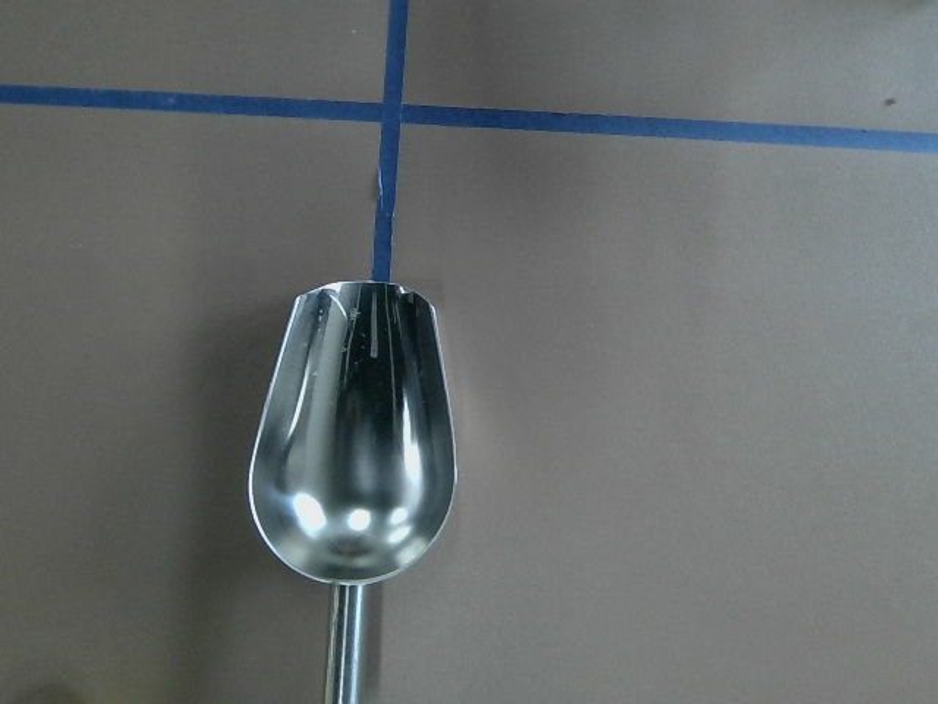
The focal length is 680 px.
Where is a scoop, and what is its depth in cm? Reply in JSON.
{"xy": [353, 462], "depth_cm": 33.2}
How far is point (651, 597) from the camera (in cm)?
36.0
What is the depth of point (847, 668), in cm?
35.8
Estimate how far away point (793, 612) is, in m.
0.358
